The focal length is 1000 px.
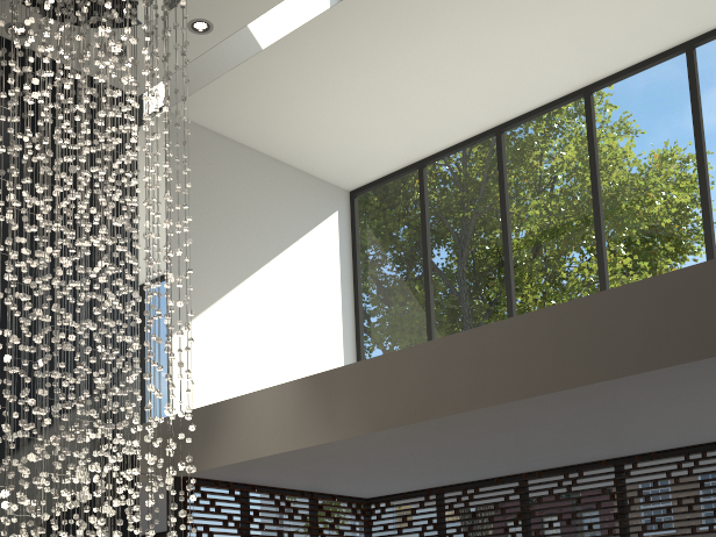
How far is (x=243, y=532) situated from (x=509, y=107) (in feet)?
14.1

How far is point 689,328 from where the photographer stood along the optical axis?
5.21 m

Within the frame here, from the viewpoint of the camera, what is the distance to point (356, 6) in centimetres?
772

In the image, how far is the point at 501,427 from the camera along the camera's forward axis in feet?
21.2

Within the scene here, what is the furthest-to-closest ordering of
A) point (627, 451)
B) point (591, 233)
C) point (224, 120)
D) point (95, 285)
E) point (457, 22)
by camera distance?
point (224, 120) → point (591, 233) → point (457, 22) → point (627, 451) → point (95, 285)

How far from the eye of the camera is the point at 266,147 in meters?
9.54

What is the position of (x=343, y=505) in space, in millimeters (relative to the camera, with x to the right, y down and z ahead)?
(-128, 2178, 9126)

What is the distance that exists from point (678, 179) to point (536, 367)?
9.87ft

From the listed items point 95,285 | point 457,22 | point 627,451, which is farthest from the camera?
point 457,22

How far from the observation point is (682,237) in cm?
794

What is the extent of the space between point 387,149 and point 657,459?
3873 mm

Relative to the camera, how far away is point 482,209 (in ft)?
30.6

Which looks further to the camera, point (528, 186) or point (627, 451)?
point (528, 186)

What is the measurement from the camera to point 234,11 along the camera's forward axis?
7.68m

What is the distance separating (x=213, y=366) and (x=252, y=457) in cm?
144

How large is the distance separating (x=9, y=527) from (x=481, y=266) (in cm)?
467

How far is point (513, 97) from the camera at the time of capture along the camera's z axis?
8981mm

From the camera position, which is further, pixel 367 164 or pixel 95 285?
pixel 367 164

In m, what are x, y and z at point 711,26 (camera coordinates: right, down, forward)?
(2.65, -1.76, 8.20)

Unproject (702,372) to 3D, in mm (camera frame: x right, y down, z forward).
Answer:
(1814, 552, 5359)

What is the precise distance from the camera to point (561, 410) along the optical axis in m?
6.07

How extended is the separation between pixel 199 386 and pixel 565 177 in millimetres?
3522

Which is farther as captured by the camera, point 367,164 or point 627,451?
point 367,164
